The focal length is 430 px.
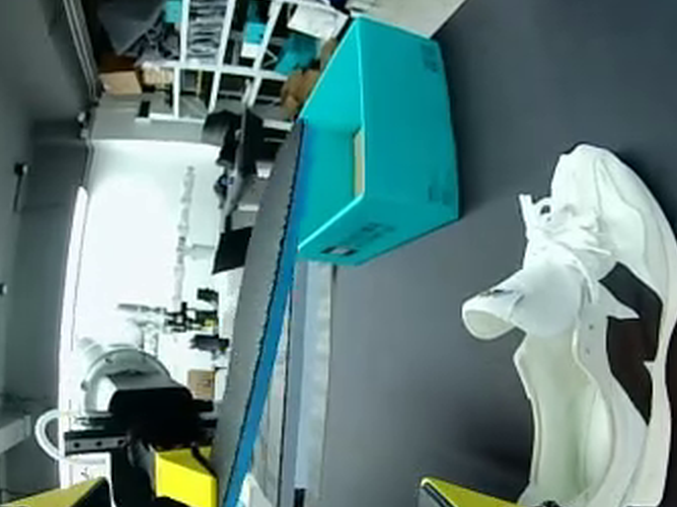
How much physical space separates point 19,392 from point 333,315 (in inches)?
180.37

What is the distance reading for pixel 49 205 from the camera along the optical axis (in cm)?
411.1

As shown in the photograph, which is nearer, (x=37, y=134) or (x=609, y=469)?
(x=609, y=469)

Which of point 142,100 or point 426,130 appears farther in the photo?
point 142,100

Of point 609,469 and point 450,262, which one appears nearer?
point 609,469

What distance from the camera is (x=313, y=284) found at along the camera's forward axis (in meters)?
1.144

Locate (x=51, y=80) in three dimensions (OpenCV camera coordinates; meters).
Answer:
(-2.951, -2.069, 3.615)

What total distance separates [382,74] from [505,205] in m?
0.245

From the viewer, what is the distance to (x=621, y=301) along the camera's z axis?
0.260m

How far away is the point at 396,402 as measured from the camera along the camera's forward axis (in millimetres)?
637

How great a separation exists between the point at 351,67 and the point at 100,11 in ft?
10.478

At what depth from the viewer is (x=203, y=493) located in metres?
0.175

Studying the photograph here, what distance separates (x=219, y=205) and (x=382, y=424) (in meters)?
4.243

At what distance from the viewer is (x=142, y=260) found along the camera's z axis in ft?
13.955

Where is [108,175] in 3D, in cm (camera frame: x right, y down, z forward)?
(-258.8, -100.1, 437.0)

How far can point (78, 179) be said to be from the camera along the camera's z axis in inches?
168.18

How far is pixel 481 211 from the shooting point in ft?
1.667

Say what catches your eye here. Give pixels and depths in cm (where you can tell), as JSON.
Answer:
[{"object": "shoe", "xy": [590, 341], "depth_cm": 22.6}, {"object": "insole", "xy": [256, 382]}]
